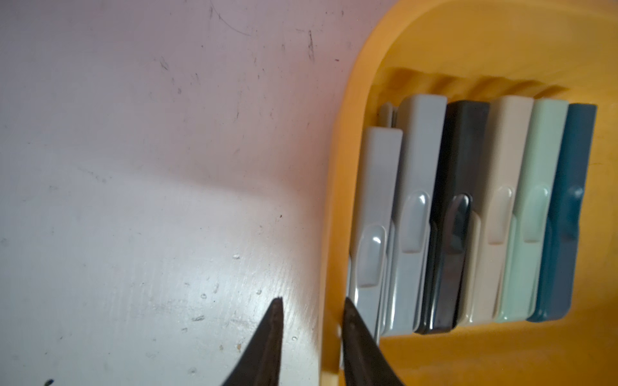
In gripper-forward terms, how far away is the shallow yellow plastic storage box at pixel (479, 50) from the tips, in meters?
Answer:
0.060
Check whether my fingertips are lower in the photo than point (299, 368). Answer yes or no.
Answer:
no
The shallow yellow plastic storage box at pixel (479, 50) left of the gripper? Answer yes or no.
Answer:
no
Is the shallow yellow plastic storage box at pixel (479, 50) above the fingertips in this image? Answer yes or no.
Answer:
yes
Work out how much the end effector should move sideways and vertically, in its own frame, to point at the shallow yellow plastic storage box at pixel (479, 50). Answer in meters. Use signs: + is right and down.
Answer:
(0.083, -0.097)
